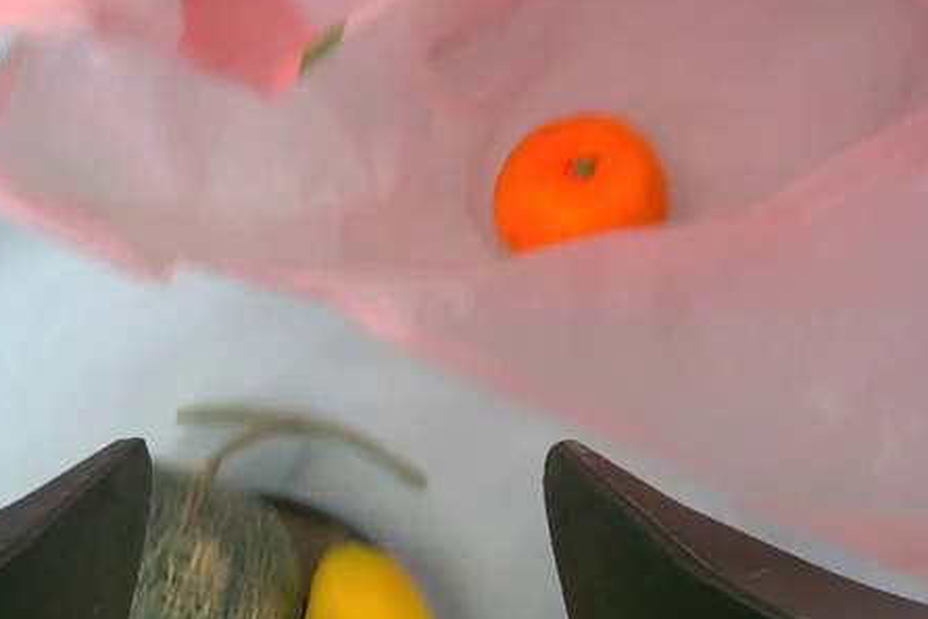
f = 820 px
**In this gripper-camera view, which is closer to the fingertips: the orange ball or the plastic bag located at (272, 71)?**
The plastic bag

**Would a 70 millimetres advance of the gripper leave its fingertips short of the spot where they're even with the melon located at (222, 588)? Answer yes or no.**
No

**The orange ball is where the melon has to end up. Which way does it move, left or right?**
Right

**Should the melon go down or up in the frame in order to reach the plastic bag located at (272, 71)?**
Up

